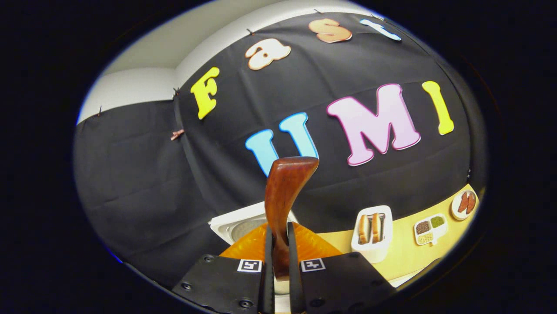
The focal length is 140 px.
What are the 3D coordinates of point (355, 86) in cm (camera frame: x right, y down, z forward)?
(31.7, -34.4, 43.8)

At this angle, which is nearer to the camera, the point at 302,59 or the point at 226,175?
the point at 302,59

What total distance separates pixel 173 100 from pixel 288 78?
1.04m

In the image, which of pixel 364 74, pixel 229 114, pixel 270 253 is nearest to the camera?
pixel 270 253

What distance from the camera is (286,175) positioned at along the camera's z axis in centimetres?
9.3

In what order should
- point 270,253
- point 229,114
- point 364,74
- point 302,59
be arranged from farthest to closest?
point 229,114
point 302,59
point 364,74
point 270,253

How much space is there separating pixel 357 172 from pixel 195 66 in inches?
55.63

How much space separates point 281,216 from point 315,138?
524 mm

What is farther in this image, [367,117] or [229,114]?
[229,114]

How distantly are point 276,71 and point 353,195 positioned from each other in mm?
777

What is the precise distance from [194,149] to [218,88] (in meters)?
0.49

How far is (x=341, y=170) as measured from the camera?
1.866 ft

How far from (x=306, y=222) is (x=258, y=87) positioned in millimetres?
864

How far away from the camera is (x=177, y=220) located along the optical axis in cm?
69.9

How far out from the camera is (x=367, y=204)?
55.3 centimetres

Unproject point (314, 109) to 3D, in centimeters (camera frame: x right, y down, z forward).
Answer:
(15.3, -24.4, 55.3)

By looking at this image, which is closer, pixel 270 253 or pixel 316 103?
pixel 270 253

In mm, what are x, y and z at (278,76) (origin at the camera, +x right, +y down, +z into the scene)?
(-3, -454, 567)

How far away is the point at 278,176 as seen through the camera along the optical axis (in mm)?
93

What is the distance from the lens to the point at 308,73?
0.51 meters

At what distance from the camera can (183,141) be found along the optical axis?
85.5 cm

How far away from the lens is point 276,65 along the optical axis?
55.0 centimetres

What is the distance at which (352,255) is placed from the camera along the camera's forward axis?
0.06m
